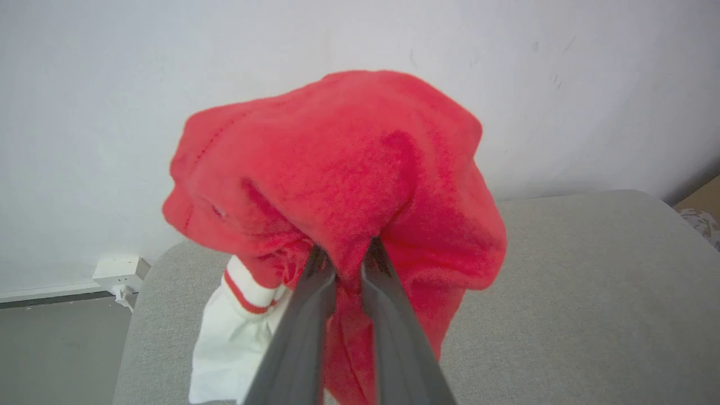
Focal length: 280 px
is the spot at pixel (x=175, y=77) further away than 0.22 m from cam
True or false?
True.
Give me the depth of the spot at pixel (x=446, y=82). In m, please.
The depth is 0.426 m.
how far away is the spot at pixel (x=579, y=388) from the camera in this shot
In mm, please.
It's 329 mm away.
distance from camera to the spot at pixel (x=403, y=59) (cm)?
Roughly 38.9 cm.
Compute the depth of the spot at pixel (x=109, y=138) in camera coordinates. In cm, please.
That's 41.6 cm.
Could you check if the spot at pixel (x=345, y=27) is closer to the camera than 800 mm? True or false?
True.
